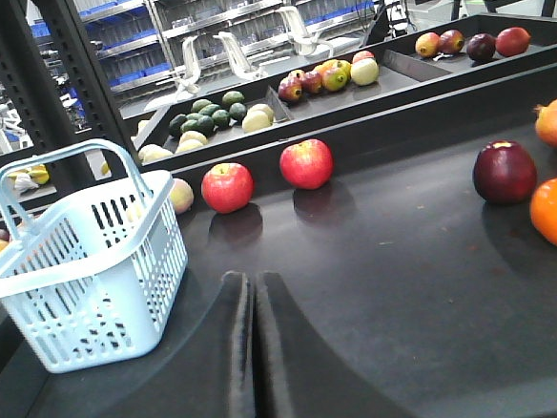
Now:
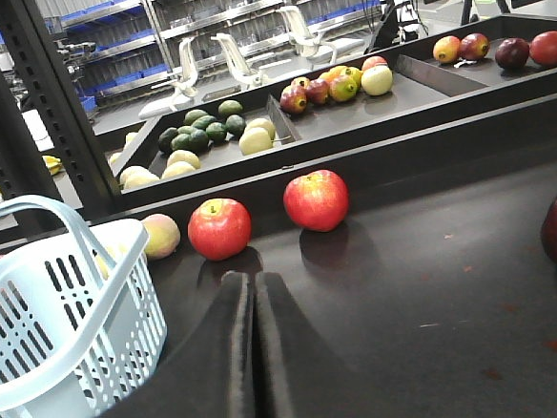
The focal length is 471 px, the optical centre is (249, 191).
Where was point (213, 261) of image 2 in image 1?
[222, 213]
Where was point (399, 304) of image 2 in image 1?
[366, 232]
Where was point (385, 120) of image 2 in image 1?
[366, 101]
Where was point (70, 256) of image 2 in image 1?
[111, 200]
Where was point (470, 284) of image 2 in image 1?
[420, 216]
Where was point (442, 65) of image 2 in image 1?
[423, 59]
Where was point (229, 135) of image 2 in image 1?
[232, 120]
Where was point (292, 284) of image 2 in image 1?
[284, 226]
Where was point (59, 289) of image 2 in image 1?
[102, 227]
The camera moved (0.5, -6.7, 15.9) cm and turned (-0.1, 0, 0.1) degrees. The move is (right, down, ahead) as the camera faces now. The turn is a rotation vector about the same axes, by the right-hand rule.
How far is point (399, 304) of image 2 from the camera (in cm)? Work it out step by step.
Match in image 1: (366, 232)
Lens distortion: small
Without the rotation = (366, 232) rotated by (0.1, 0, -0.1) degrees = (366, 231)
Parallax in y = 231 - 304 = -73 px
Pixels from centre = 231 - 191 = 40 px
Depth = (focal length × move down - pixels from centre × move ahead) / parallax = (471 × (-6.7) - 40 × 15.9) / (-73) = (-3155.7 - 636) / (-73) = -3791.7 / (-73) = 51.9 cm
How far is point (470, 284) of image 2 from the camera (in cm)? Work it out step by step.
Match in image 1: (420, 216)
Lens distortion: small
Without the rotation = (420, 216) rotated by (0.1, 0, -0.1) degrees = (420, 215)
Parallax in y = 215 - 284 = -69 px
Pixels from centre = 215 - 191 = 24 px
Depth = (focal length × move down - pixels from centre × move ahead) / parallax = (471 × (-6.7) - 24 × 15.9) / (-69) = (-3155.7 - 381.6) / (-69) = -3537.3 / (-69) = 51.3 cm
